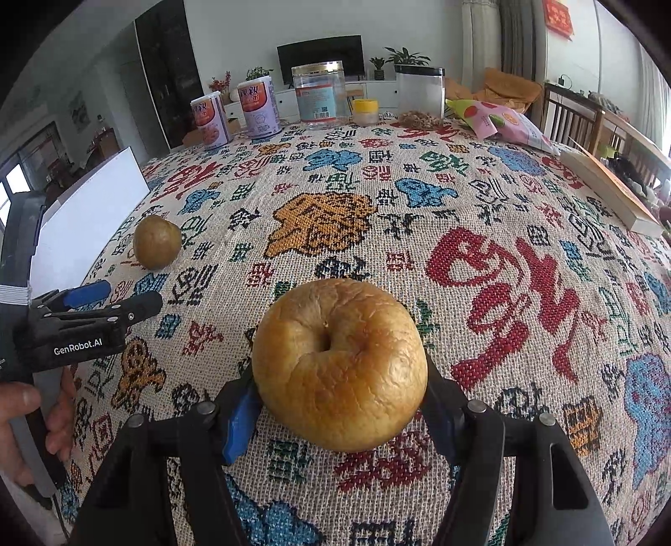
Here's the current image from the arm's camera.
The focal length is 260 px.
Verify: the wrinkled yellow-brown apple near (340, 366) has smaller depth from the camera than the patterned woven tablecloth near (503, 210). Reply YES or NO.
YES
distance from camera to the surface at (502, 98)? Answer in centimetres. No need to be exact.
about 129 centimetres
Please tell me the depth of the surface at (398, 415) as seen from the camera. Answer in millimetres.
about 73 millimetres
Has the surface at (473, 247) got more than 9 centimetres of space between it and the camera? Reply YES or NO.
YES
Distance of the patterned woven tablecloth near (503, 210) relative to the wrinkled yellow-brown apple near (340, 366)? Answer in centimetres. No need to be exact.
about 20 centimetres
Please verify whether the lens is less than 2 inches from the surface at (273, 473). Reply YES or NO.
NO
